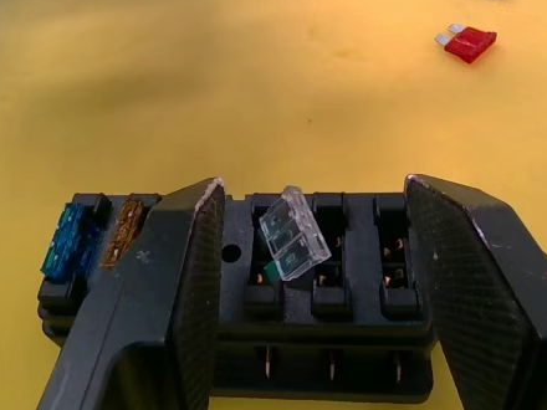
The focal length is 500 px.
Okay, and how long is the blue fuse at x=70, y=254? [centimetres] About 2.0 cm
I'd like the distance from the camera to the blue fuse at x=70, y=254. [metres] About 0.119 m
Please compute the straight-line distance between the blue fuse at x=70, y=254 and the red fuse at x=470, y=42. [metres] About 0.161 m
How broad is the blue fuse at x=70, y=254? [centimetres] About 1.0 cm
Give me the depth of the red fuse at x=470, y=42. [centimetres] About 19.3 cm
